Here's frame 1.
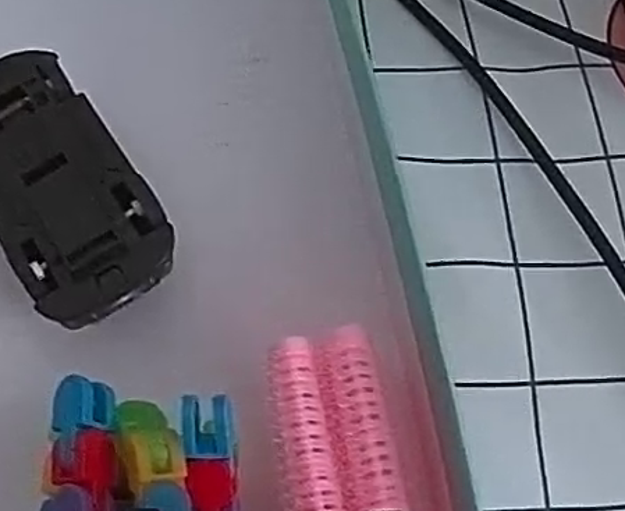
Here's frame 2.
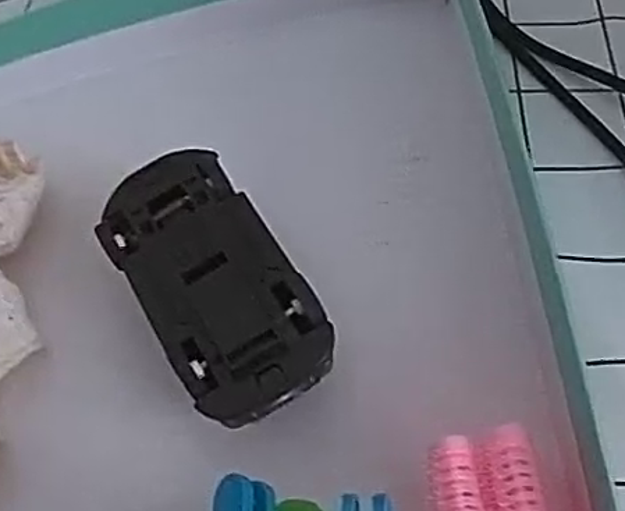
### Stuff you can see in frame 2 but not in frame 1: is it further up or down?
up

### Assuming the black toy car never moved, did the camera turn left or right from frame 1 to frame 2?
left

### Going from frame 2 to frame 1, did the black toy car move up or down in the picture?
up

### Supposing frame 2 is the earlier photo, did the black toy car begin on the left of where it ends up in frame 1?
no

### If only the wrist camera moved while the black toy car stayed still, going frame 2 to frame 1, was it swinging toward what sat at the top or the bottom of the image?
the bottom

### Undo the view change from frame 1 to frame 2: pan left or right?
right

